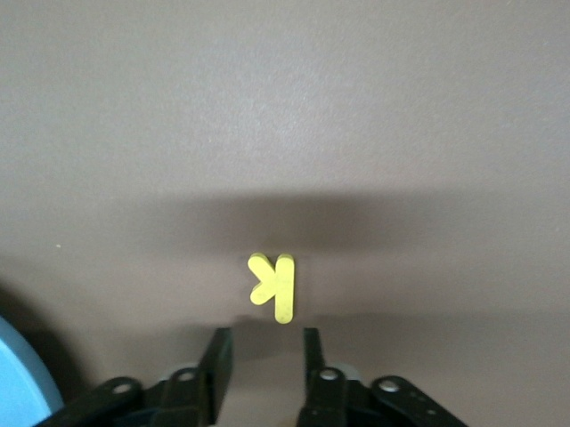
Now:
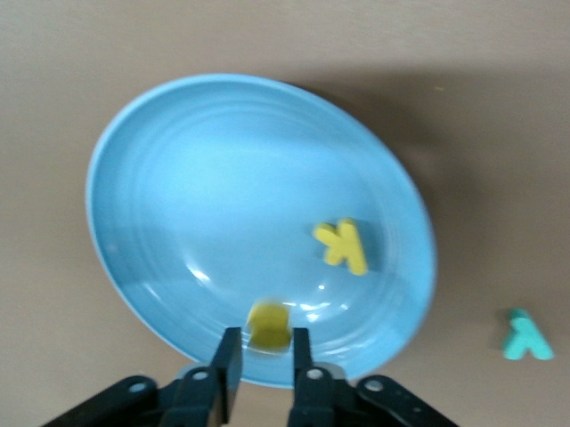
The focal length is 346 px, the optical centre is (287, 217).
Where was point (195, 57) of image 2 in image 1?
out of view
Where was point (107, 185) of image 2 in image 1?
out of view
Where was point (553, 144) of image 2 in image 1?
[165, 287]
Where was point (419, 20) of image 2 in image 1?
[26, 197]
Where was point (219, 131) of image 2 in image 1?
out of view
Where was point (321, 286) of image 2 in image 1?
out of view
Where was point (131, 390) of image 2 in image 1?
on the gripper
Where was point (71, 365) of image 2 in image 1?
out of view
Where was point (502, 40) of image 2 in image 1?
[95, 209]
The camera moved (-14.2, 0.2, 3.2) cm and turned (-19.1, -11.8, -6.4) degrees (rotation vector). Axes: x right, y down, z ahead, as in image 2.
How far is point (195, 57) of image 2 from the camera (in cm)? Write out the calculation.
Match in image 1: out of view, so can't triangulate
Depth ~ 17.1 cm
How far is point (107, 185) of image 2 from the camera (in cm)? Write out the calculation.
Match in image 1: out of view, so can't triangulate
Depth ~ 19.6 cm
